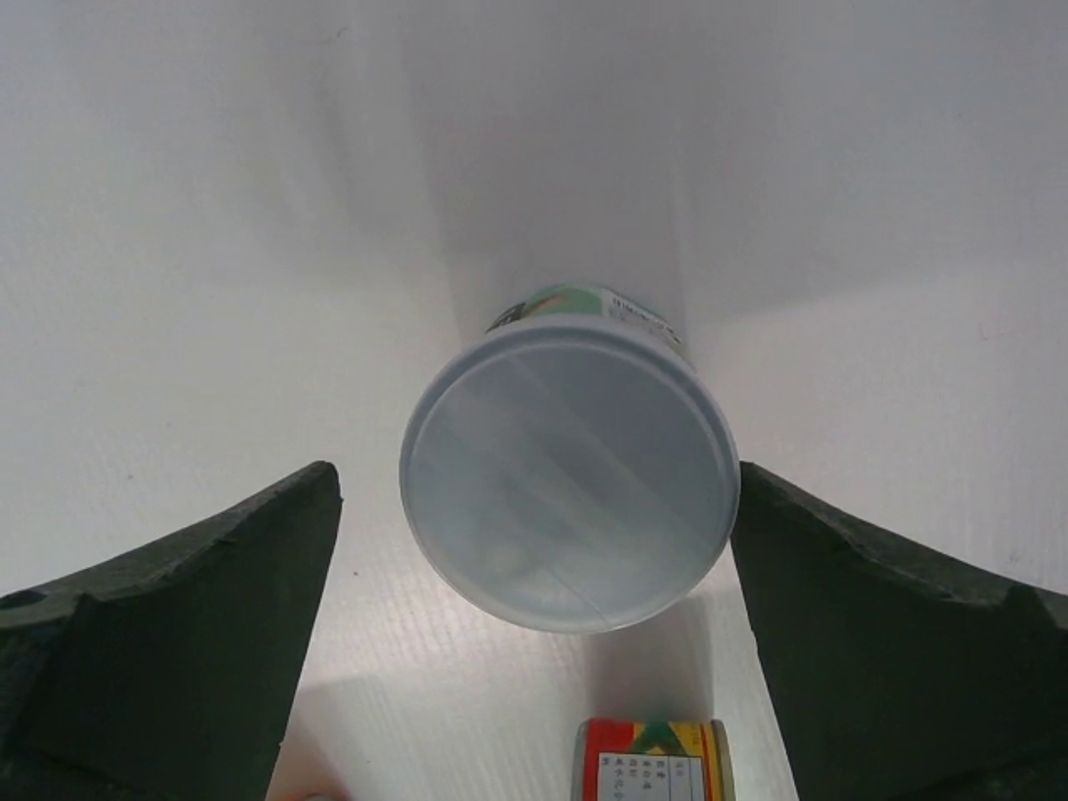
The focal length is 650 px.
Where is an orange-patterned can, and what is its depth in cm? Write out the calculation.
Pixel: (628, 760)
Edge pixels: (576, 760), (728, 760)
Size in the image = 728 - 576 = 152 px
Physical size ≈ 4.4 cm
Distance from the camera = focal length × physical size / size in the image = 650 × 4.4 / 152 = 18.8 cm
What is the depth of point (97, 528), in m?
0.23
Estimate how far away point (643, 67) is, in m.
0.17
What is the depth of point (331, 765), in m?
0.25
